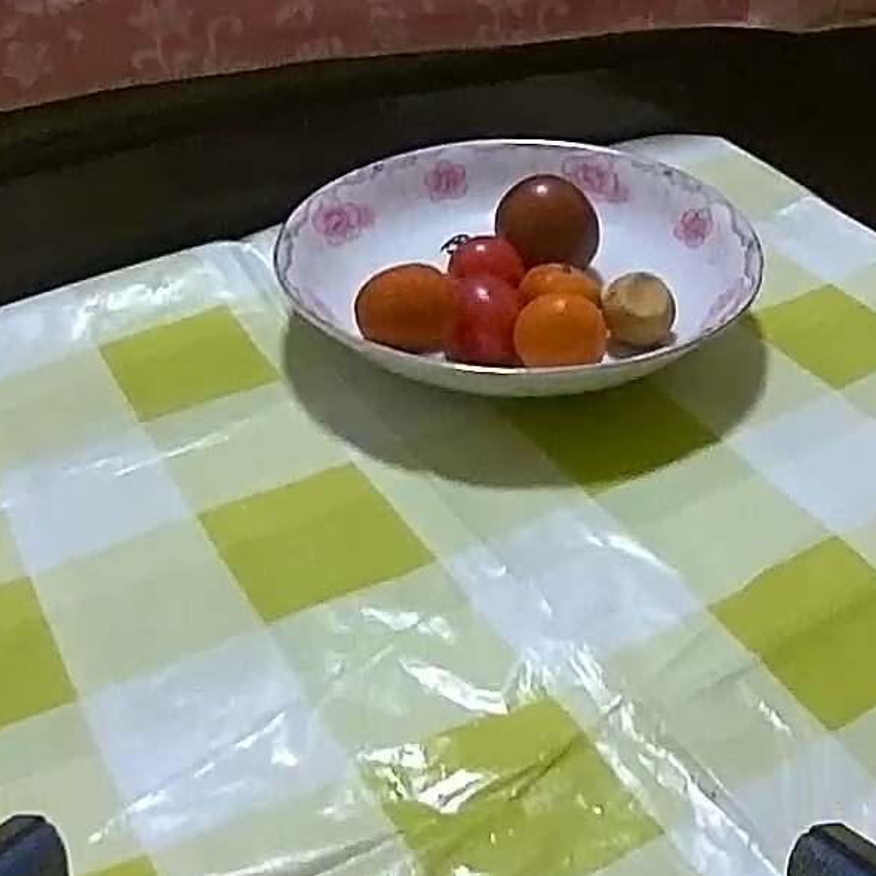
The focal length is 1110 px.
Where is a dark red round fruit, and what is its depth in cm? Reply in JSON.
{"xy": [488, 304], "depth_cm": 37.8}
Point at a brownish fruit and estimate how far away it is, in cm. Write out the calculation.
Position in the image: (546, 217)
Edge pixels: (495, 221), (598, 221)
Size in the image = 598 - 495 = 103 px
True size ≈ 4.0 cm
Distance from the camera = focal length · true size / size in the image = 1110 · 4.0 / 103 = 43.1 cm
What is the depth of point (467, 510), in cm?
34.6
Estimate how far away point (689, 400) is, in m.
0.383
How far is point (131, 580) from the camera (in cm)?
32.5
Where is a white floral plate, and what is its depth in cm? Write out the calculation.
Position in the image: (397, 211)
Edge pixels: (276, 268), (762, 268)
Size in the image = 762 - 276 = 486 px
True size ≈ 18.2 cm
Distance from the camera = focal length · true size / size in the image = 1110 · 18.2 / 486 = 41.6 cm
